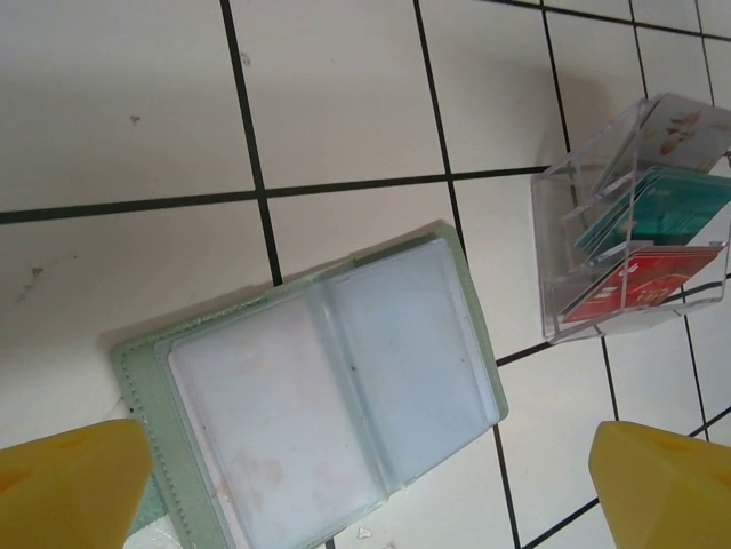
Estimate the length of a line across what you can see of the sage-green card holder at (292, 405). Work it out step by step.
Physical size: about 10.3 cm
Edge pixels: (279, 287), (363, 515)
Size in pixels = sqrt((363 - 279)^2 + (515 - 287)^2) = 243 px
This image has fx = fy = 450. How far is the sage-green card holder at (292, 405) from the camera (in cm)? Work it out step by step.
Depth = focal length * physical size / size in pixels = 450 * 10.3 / 243 = 19.1 cm
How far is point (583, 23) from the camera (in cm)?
29.5
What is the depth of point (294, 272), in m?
0.19
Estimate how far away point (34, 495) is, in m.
0.07
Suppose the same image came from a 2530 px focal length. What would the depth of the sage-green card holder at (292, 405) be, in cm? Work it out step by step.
Depth = focal length * physical size / size in pixels = 2530 * 10.3 / 243 = 107.2 cm
